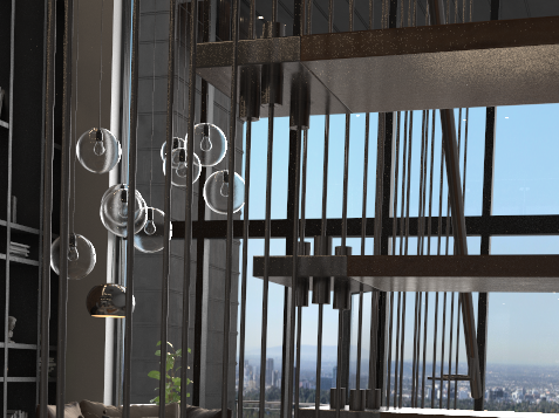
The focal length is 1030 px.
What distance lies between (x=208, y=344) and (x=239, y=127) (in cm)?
200

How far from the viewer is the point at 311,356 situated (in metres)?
27.0

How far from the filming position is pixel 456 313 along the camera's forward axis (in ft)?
28.7

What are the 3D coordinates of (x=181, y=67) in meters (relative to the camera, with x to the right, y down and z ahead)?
(-0.91, -1.27, 9.93)

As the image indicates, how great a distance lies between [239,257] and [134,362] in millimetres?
1432

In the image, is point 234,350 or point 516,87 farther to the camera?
point 234,350

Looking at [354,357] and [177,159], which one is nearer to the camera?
[177,159]

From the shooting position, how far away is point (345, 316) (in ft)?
31.8

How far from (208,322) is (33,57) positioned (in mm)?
2797

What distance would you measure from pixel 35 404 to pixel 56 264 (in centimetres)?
419

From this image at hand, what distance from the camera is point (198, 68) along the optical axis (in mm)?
1269

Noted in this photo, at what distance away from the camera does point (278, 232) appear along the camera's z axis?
30.4 feet

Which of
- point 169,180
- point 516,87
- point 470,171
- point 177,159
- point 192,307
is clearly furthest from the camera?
point 192,307

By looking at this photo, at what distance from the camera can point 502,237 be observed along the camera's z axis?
8.74 m

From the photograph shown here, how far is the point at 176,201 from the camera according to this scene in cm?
974

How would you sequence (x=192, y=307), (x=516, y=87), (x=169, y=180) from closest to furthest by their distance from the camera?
1. (x=169, y=180)
2. (x=516, y=87)
3. (x=192, y=307)

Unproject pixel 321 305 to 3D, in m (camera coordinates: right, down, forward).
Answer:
(0.06, 0.14, 1.48)

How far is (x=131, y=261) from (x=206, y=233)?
859cm

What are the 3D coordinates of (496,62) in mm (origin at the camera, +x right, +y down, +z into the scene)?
(243, -160, 1208)

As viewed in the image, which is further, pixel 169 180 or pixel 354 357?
pixel 354 357

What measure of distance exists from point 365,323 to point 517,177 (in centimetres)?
182

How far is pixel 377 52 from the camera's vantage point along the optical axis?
1200 mm

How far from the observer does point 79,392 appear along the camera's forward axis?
9472 millimetres
